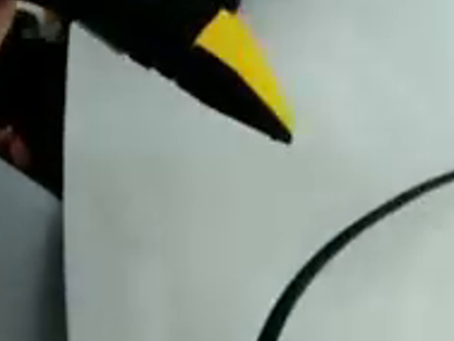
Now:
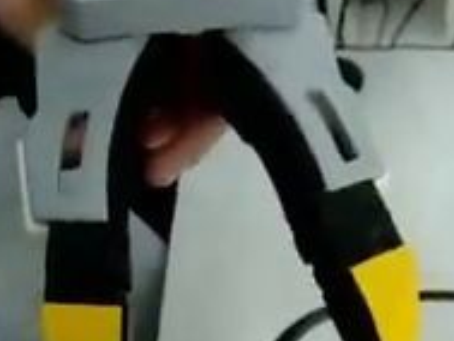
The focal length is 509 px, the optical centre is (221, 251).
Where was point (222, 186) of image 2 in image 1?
[109, 129]
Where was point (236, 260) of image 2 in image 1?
[137, 196]
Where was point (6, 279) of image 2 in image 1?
out of view
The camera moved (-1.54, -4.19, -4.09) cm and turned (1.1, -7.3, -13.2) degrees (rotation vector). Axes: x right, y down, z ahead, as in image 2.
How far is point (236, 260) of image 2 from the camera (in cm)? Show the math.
Match in image 1: (137, 196)
Lens distortion: small
Corrected for the turn = (137, 196) rotated by (-1.1, 7.3, 13.2) degrees = (216, 196)
Shift in y = 196 − 260 = -64 px
Pixels from centre = 196 − 251 = -55 px
Depth = (focal length × move down − pixels from centre × move ahead) ÷ shift = (509 × (-4.19) − (-55) × (-4.09)) ÷ (-64) = (-2132.71 − 224.95) ÷ (-64) = -2357.66 ÷ (-64) = 36.8 cm
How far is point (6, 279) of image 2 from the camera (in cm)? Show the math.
Match in image 1: out of view, so can't triangulate
Estimated depth ≈ 27.5 cm
